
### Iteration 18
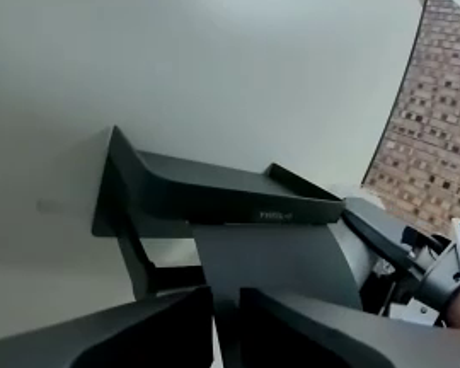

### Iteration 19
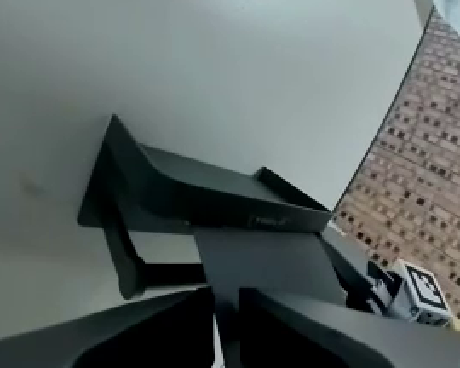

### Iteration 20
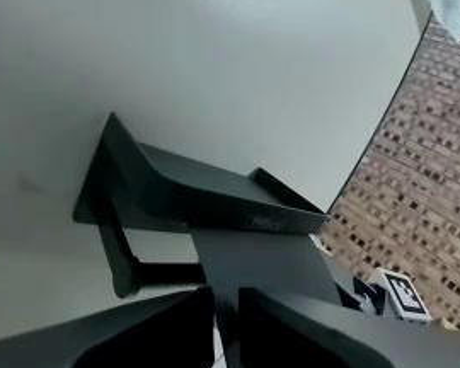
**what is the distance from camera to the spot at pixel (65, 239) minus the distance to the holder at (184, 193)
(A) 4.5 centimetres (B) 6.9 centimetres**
(B)

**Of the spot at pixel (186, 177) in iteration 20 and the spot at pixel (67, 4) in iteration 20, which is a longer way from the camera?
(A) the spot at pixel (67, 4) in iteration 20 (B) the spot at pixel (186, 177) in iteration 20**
(B)

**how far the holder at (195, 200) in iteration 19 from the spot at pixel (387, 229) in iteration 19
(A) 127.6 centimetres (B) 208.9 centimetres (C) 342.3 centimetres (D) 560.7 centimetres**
(B)

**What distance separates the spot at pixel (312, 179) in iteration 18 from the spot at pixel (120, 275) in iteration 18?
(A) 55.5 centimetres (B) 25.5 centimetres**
(B)

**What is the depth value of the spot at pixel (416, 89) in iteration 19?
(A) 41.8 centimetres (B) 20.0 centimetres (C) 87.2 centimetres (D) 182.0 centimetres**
(D)

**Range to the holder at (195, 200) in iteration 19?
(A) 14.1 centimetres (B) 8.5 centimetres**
(A)

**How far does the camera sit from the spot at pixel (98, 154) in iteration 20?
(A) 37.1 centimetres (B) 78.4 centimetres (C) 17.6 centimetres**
(C)

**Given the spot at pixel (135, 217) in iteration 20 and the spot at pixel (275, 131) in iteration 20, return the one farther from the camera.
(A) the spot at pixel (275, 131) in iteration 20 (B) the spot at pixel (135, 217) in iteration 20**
(A)

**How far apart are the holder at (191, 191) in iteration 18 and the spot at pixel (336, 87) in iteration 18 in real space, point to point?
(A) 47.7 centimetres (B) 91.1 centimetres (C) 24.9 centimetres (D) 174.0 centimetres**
(C)

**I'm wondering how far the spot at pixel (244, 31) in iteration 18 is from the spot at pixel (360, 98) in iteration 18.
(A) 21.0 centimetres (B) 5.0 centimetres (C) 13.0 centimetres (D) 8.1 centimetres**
(A)

